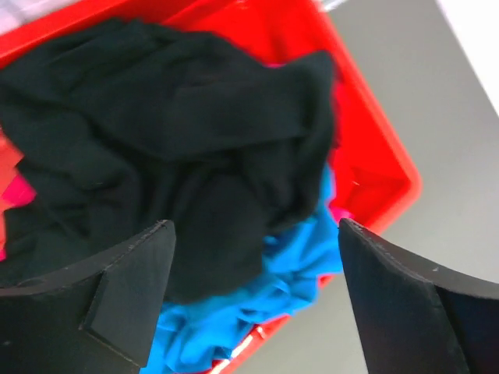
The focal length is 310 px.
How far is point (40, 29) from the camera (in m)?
0.195
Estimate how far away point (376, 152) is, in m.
0.319
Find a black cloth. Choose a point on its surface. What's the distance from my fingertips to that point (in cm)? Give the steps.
Where the fingertips would meet: pixel (255, 226), depth ≈ 14.9 cm
Black cloth: pixel (141, 124), depth ≈ 18.9 cm
Forward = object depth − fingertip depth = 18.9 − 14.9 = 4.0 cm
Right of the fingertips ≈ -7.1 cm
Down from the fingertips ≈ -5.9 cm
Straight-line distance = √(forward² + right² + down²) = √(4.0² + (-7.1)² + (-5.9)²) = 10.1 cm
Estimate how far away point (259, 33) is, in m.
0.328
